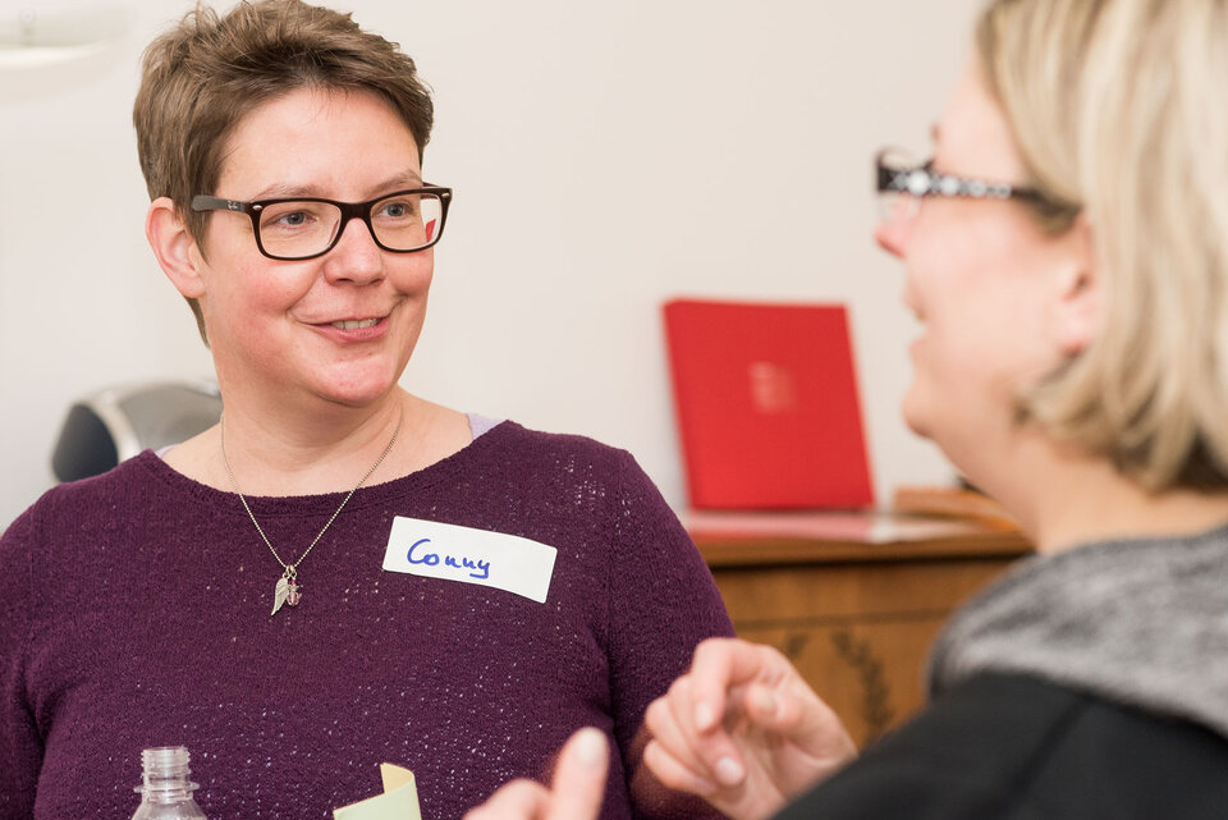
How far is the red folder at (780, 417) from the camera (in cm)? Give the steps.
Endpoints: (672, 404), (861, 404)
Real size ≈ 18.3 cm
Apparent size = 861 − 672 = 189 px
Focal length ≈ 2850 px
Distance from the camera = focal length × real size / apparent size = 2850 × 18.3 / 189 = 276.0 cm
